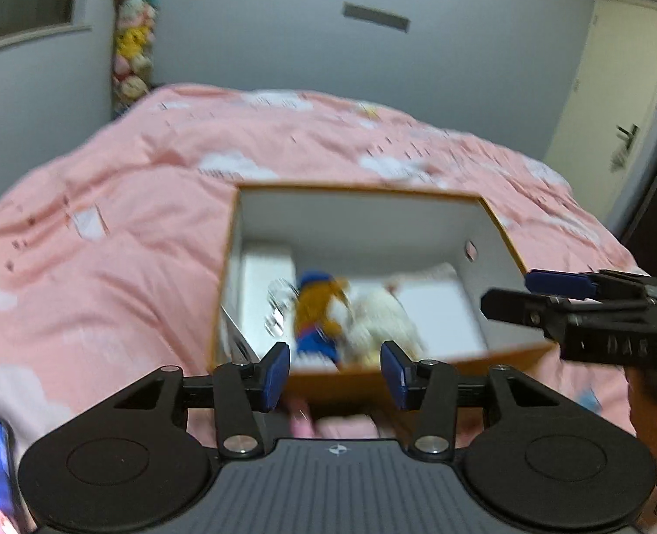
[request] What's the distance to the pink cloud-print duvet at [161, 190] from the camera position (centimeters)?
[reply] around 40.2 cm
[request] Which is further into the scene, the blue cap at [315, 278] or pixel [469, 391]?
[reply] the blue cap at [315, 278]
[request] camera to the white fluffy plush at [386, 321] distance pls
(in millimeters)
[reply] around 286 mm
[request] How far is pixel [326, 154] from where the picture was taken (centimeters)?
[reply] around 60.8 cm
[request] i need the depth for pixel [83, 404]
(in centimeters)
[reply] around 13.7 cm
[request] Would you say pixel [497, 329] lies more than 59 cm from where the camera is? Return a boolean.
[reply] false
